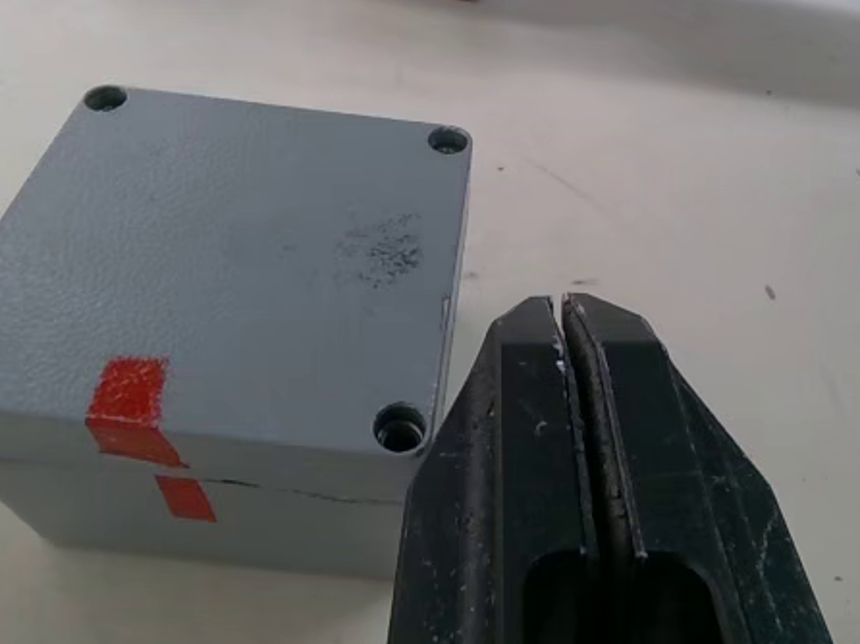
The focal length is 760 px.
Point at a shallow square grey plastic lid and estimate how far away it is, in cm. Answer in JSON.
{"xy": [238, 251], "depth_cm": 12.5}
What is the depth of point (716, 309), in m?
0.20
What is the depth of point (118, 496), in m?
0.12
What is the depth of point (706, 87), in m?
0.26
